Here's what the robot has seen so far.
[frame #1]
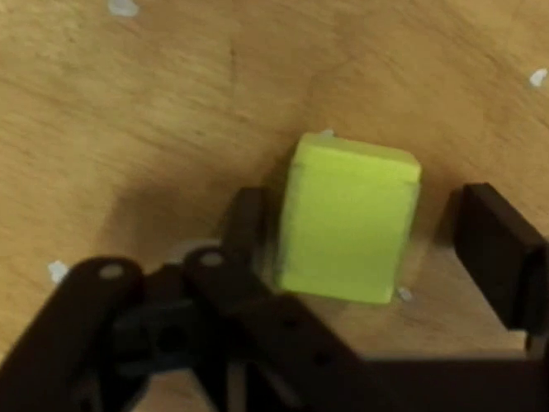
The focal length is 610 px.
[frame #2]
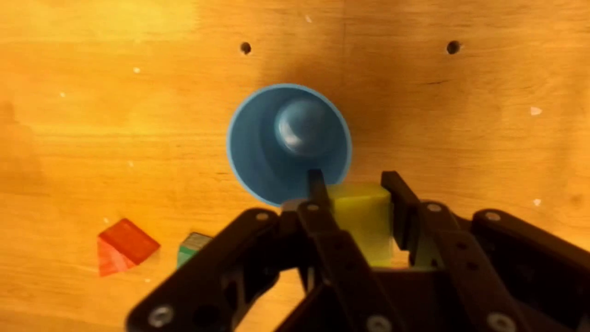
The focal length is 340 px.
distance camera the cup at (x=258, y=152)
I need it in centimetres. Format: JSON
{"result_cm": 26.1}

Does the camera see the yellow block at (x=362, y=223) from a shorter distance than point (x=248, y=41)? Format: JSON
{"result": true}

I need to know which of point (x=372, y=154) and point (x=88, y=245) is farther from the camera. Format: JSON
{"result": "point (x=88, y=245)"}

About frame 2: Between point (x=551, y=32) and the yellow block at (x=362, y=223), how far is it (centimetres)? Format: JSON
{"result_cm": 21.1}

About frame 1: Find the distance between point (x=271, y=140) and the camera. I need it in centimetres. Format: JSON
{"result_cm": 17.0}

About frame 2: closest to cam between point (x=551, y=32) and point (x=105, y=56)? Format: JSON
{"result": "point (x=551, y=32)"}

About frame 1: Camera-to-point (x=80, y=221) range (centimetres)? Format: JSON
{"result_cm": 17.1}

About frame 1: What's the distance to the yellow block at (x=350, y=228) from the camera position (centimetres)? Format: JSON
{"result_cm": 15.7}

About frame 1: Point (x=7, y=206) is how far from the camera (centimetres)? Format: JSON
{"result_cm": 16.9}

